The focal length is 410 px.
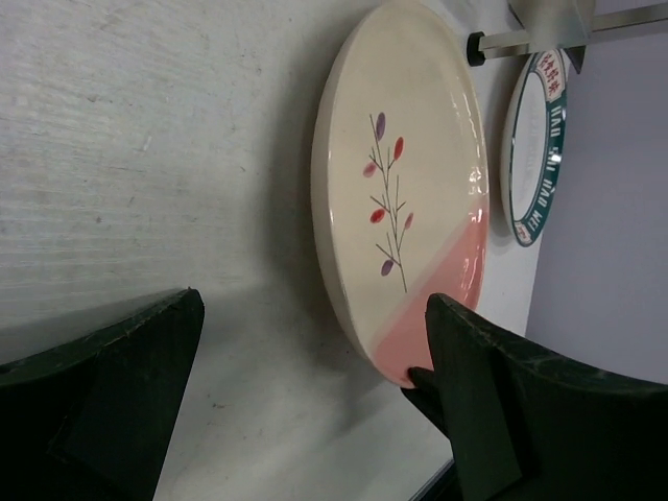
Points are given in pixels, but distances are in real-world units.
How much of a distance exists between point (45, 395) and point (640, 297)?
2.241 feet

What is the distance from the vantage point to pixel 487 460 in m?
0.091

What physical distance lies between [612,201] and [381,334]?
50.6cm

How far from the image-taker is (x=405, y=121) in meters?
0.238

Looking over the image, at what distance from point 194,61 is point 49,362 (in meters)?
0.105

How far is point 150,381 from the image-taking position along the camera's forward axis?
0.109 meters

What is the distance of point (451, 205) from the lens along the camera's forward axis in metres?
0.302

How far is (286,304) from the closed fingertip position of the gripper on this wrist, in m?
0.046

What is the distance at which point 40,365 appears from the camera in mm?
80

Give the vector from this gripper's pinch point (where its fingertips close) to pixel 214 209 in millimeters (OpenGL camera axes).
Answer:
(-37, 34, -5)

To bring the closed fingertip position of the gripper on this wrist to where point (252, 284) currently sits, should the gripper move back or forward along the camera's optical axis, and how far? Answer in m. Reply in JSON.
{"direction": "forward", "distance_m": 0.025}

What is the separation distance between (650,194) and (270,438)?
59.9cm

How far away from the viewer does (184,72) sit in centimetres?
13.6

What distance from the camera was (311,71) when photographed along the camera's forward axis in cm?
18.1

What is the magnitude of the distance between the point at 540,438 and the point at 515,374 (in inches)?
0.49

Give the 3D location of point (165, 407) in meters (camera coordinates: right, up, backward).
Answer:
(-0.047, -0.045, -0.119)

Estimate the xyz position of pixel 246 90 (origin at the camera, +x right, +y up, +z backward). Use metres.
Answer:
(-0.030, 0.063, -0.156)

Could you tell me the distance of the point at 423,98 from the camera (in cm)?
25.1

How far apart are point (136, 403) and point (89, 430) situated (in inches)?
0.77

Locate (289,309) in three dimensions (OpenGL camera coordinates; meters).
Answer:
(-0.017, -0.026, -0.195)

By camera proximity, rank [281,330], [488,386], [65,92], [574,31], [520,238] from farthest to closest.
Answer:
[520,238]
[574,31]
[281,330]
[65,92]
[488,386]

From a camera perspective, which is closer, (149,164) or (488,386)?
(488,386)

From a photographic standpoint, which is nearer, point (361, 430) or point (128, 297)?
point (128, 297)

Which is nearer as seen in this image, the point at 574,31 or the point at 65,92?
the point at 65,92

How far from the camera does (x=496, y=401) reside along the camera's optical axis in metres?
0.086

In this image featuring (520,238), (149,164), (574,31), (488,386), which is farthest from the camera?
(520,238)

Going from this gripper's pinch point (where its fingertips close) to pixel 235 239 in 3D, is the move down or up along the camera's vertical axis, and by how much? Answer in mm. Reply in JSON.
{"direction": "up", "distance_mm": 23}
